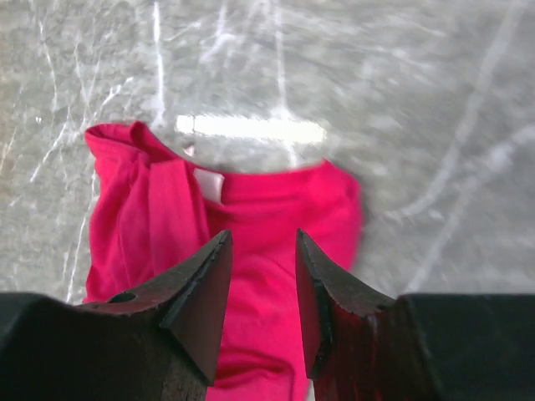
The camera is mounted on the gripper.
which way do i move the gripper sideways to get away from the cloth at <153, 217>?
=> right
Would you say the claw sits to the left of the small white label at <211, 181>? (yes/no)
=> no
